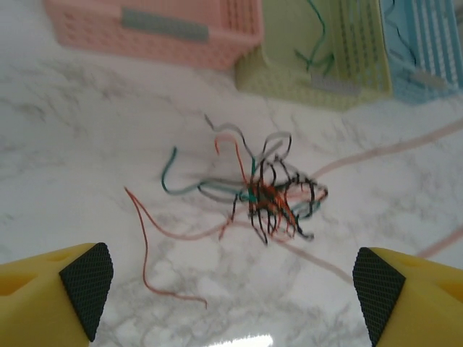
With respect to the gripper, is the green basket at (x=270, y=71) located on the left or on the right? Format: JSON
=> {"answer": "right"}
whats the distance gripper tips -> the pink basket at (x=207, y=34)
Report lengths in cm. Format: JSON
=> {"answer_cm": 24.1}
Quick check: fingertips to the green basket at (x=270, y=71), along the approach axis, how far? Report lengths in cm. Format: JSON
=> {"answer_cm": 26.1}
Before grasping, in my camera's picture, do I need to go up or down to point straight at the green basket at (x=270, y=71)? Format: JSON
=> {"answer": "up"}
